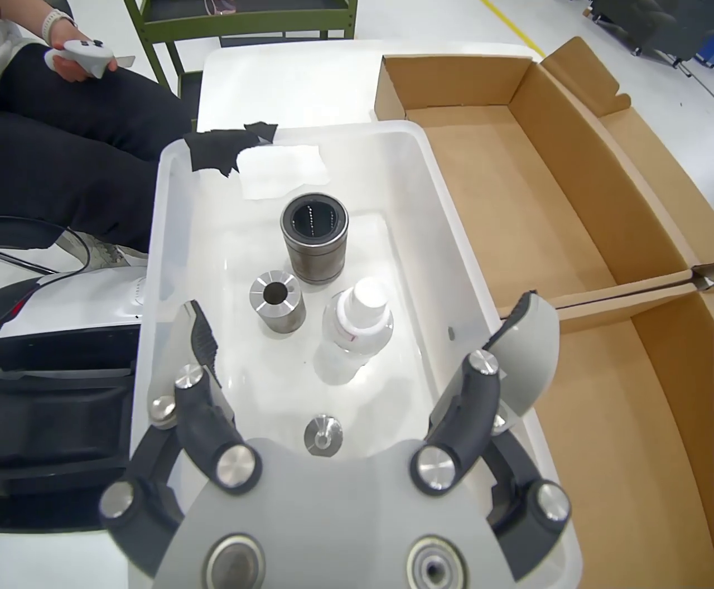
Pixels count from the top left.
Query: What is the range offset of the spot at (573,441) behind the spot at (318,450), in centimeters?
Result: 4.6 cm.
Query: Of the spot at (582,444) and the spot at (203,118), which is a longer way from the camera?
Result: The spot at (203,118).
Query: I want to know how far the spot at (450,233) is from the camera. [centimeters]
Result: 17.2 cm.
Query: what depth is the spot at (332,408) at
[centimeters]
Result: 21.4 cm.
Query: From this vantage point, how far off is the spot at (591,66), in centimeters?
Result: 32.6 cm.
